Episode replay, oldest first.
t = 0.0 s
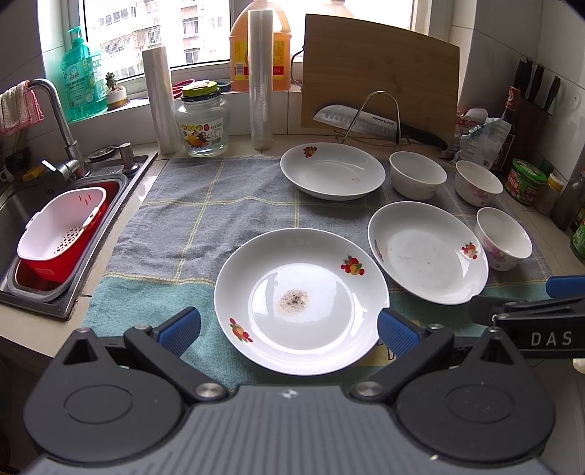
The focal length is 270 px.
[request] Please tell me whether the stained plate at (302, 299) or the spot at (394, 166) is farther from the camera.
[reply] The spot at (394, 166).
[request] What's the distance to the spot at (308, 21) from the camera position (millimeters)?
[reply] Approx. 401 mm.
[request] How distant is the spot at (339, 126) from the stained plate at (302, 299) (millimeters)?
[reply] Approx. 375 mm.
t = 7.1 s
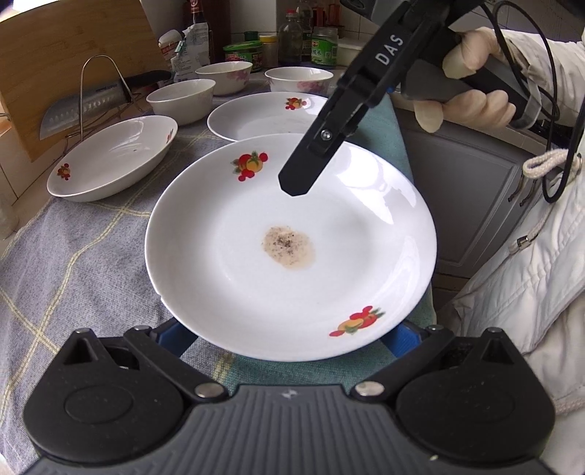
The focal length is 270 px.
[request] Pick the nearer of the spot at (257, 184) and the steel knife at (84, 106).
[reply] The spot at (257, 184).
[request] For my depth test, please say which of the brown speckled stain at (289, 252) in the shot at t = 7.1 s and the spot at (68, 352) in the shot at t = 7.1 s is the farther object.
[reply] The brown speckled stain at (289, 252) in the shot at t = 7.1 s.
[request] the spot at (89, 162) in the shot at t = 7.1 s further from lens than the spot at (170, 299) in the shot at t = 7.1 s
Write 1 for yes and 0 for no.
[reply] 1
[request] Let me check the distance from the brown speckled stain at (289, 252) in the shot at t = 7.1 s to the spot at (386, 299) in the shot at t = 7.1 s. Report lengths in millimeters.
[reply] Approx. 70 mm.
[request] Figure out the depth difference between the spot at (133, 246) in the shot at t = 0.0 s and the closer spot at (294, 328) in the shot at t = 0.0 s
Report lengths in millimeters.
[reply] Approx. 70 mm.
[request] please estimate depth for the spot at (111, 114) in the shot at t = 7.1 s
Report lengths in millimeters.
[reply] Approx. 343 mm.
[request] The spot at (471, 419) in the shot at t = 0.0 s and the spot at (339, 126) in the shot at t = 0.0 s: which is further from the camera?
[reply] The spot at (339, 126) in the shot at t = 0.0 s.
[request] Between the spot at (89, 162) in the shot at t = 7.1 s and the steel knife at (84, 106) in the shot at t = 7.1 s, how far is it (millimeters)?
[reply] Approx. 103 mm.
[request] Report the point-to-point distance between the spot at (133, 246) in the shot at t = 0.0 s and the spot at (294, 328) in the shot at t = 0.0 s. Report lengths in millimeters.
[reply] Approx. 252 mm.
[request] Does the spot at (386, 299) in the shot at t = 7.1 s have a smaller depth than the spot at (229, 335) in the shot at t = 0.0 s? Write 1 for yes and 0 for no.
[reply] 1
